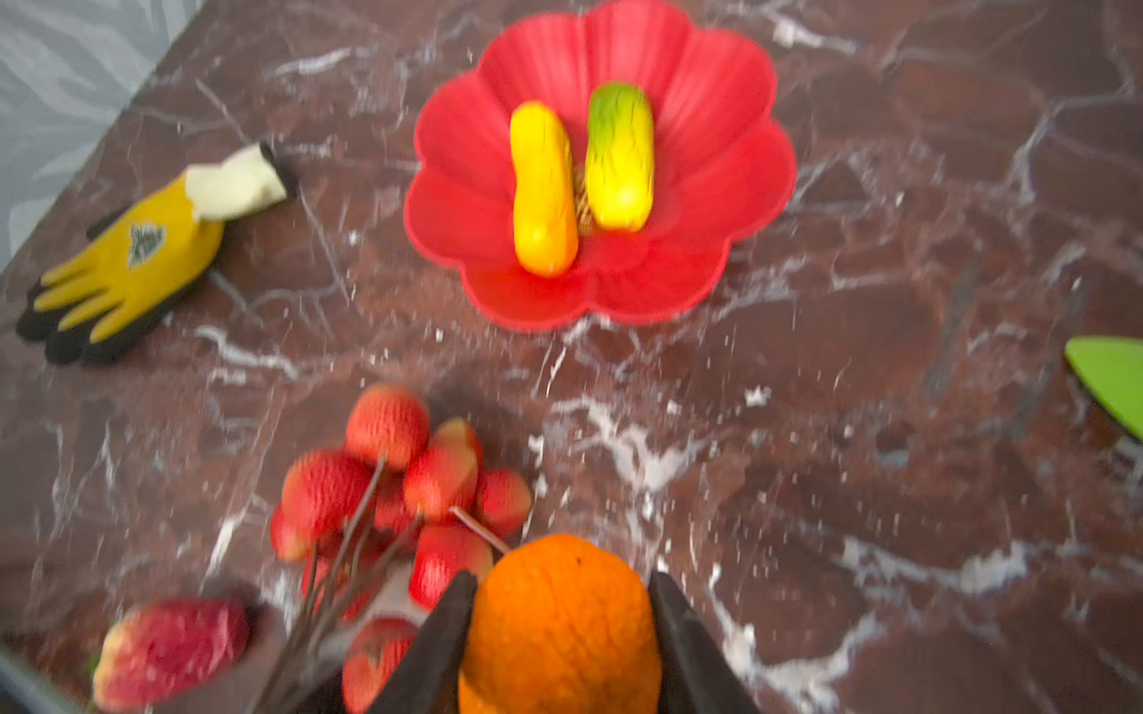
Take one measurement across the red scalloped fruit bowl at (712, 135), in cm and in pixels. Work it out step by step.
Physical span ≈ 24.4 cm
Edge pixels: (414, 176), (793, 151)
Span in pixels = sqrt((793 - 414)^2 + (176 - 151)^2) = 380 px
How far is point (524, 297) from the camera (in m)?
0.260
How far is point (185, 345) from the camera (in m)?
0.337
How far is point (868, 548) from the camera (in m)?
0.216
